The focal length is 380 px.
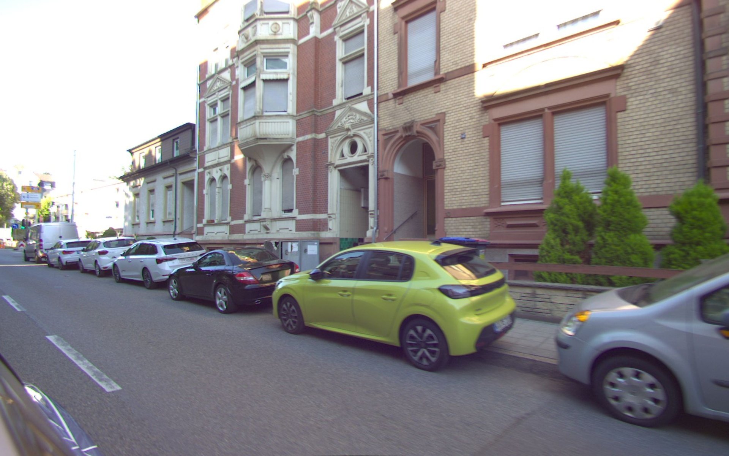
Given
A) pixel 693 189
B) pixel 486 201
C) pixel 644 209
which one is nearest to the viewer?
pixel 693 189

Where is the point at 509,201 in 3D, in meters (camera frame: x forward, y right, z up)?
(9.53, 3.80, 0.60)

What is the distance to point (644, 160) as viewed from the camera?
7.58 meters

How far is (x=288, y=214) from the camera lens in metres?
15.1

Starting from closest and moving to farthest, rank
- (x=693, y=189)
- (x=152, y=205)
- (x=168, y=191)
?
1. (x=693, y=189)
2. (x=168, y=191)
3. (x=152, y=205)

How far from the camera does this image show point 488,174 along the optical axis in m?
9.73

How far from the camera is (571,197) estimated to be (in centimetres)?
733

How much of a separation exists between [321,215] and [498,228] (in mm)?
6547

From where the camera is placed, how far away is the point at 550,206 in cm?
778

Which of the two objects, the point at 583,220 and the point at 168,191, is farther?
the point at 168,191

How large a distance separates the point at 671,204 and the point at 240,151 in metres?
14.7

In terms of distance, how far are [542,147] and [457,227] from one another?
9.18 feet

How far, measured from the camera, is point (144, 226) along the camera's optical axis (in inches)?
1010

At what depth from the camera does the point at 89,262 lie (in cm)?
1572

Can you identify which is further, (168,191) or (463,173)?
(168,191)

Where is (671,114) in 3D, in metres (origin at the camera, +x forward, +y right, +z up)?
(7.34, 6.06, 2.11)

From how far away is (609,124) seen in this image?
26.5 ft

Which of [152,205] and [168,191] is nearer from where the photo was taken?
[168,191]

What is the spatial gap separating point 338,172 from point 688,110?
9482mm

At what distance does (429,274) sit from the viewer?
4.53 meters

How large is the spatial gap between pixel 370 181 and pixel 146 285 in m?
8.53

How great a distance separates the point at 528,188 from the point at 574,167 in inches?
41.5

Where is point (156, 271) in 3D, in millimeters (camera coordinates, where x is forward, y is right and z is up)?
(11179, -5975, -1291)
